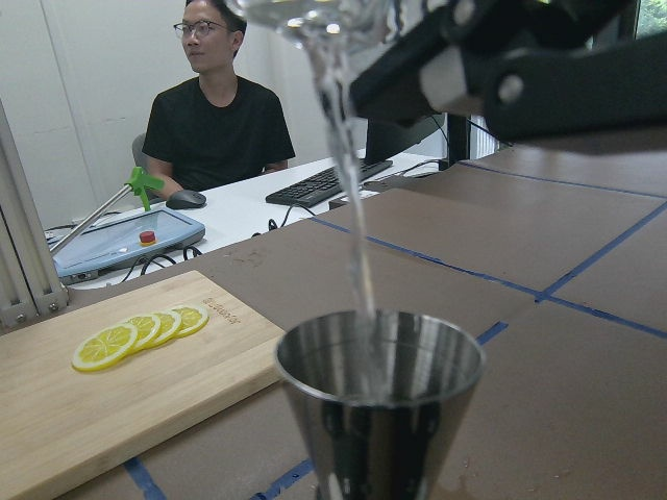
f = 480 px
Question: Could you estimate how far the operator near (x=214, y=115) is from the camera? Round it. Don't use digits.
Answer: one hundred sixty-five centimetres

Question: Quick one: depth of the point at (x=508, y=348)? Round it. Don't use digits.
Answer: forty-two centimetres

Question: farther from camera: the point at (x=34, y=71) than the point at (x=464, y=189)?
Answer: yes

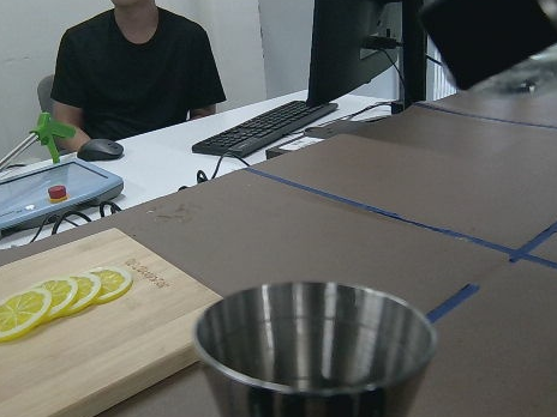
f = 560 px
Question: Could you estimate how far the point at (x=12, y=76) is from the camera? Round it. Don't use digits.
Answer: two hundred thirty-three centimetres

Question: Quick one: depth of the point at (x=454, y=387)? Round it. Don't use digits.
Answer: thirty-five centimetres

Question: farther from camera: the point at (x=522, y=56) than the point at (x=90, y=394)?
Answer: no

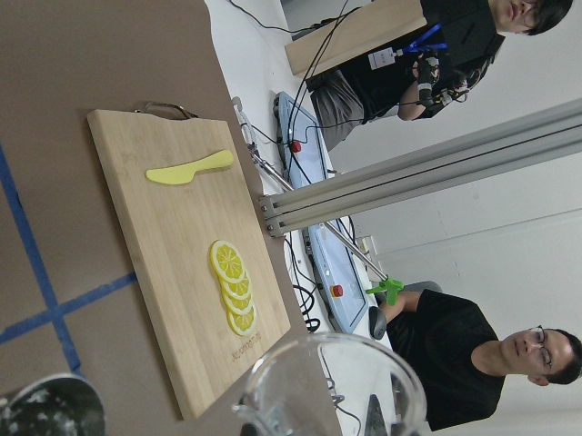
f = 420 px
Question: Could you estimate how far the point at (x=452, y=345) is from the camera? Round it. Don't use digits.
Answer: one hundred sixty centimetres

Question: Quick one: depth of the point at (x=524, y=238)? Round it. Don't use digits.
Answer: two hundred twenty-nine centimetres

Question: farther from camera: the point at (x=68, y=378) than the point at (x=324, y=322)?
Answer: no

